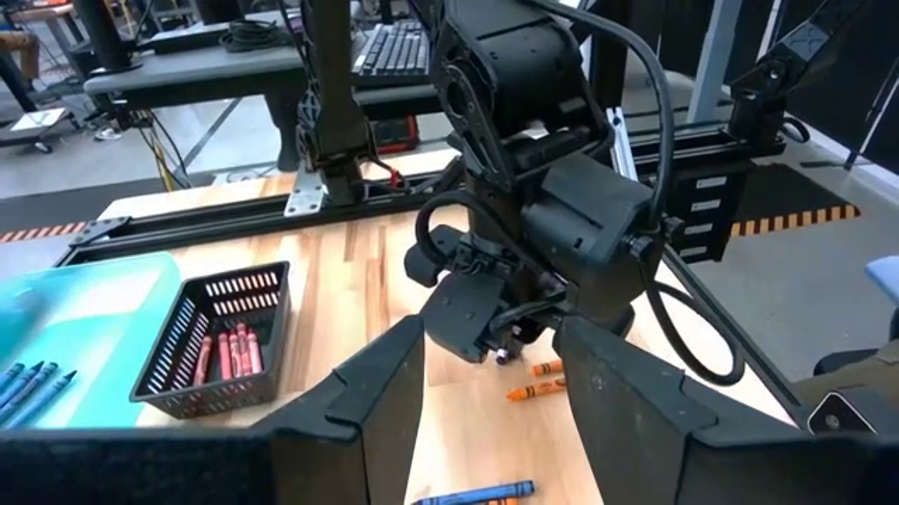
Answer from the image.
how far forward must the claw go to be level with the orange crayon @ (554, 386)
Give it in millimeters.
228 millimeters

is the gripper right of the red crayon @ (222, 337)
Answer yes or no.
yes

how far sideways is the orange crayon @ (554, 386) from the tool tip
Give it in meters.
0.074 meters to the right

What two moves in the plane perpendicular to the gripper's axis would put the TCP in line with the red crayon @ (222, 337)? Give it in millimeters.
247 millimeters to the left, then 179 millimeters down

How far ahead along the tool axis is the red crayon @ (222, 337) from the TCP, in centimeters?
30.8 centimeters

